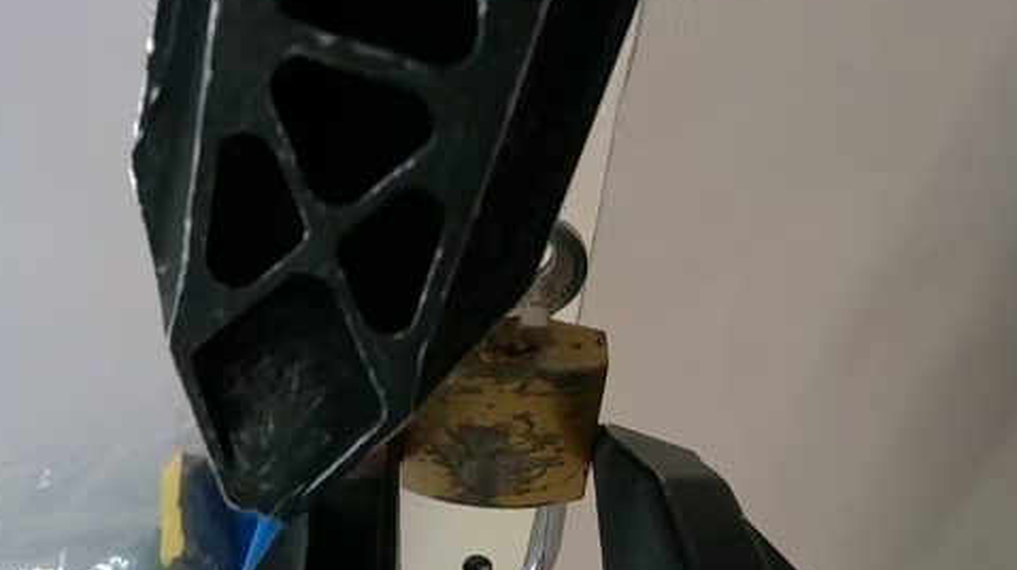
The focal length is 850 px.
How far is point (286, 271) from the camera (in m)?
0.061
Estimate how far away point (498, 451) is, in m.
0.097
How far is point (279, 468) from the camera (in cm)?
6.8
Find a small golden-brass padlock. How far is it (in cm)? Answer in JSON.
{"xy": [505, 432], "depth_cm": 9.6}
